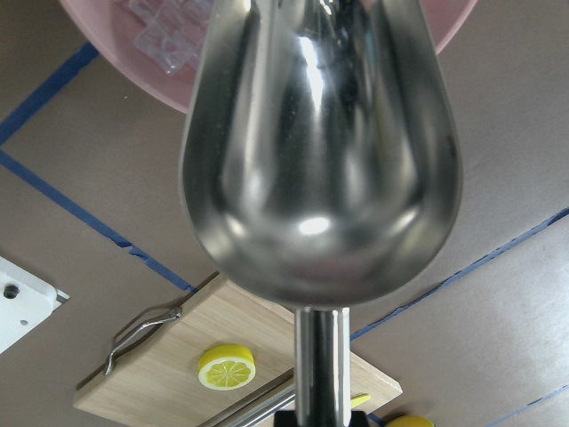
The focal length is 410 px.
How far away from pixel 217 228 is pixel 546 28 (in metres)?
0.327

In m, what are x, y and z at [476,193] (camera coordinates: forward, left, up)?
(0.393, -0.183, 0.018)

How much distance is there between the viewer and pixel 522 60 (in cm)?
32.1

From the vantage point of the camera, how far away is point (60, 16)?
0.250m

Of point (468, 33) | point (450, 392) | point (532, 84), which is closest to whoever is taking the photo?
point (468, 33)

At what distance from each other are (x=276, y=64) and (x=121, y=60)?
11.9 centimetres

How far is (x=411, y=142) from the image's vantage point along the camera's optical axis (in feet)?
0.334

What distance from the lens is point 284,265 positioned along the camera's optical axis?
0.102 m

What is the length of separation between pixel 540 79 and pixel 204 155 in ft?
1.096

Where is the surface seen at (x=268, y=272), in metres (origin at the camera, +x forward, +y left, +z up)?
(0.105, 0.004, -0.015)

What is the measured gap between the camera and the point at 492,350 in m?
0.562

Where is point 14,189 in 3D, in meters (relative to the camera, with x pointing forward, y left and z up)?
(0.308, 0.204, 0.017)

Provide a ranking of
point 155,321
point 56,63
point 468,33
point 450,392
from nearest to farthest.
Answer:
point 56,63
point 468,33
point 155,321
point 450,392

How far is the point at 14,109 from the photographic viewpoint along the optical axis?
0.276 metres

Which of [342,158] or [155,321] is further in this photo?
[155,321]

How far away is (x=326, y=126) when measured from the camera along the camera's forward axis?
96mm

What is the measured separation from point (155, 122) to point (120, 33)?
0.113 m

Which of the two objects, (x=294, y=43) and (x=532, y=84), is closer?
(x=294, y=43)

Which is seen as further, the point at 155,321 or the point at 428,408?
the point at 428,408

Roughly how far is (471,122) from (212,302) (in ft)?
0.920

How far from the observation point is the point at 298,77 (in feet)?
0.311

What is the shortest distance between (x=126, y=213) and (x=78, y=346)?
0.174 metres

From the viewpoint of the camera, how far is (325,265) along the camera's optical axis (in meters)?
0.100
